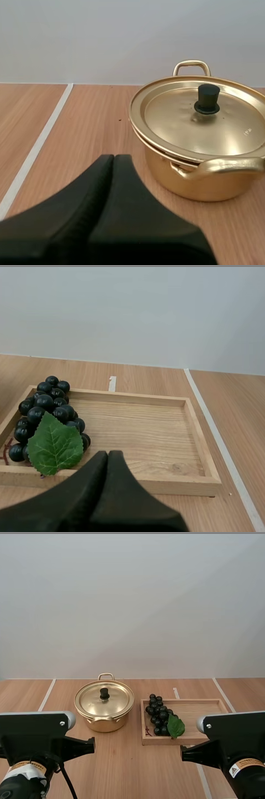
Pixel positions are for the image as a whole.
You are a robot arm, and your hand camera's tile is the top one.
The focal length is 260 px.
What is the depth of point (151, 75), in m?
0.49
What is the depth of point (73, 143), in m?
0.35
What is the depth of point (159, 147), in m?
0.24
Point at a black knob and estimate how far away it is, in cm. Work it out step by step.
Location: (208, 98)
Edges: (206, 114), (207, 84)
Span in the image = √((207 - 206)² + (114 - 84)²) = 30 px
Physical span ≈ 3.3 cm
Depth = focal length × physical span / span in the image = 260 × 3.3 / 30 = 28.6 cm
